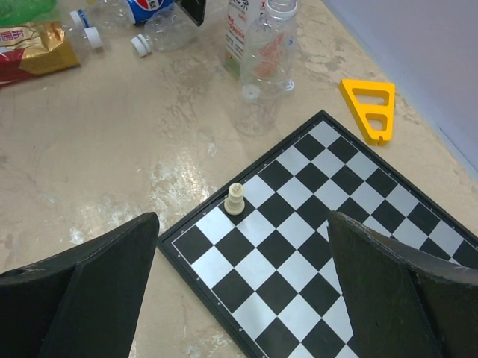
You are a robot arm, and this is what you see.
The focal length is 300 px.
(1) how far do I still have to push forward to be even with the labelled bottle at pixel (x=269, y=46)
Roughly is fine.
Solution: 9 inches
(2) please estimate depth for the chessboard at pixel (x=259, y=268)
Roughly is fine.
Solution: 14 inches
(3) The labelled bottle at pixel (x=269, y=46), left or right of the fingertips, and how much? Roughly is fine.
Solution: 1 inch to the right
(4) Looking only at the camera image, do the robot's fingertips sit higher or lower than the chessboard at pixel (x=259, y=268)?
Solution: higher
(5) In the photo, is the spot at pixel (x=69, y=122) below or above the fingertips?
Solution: above
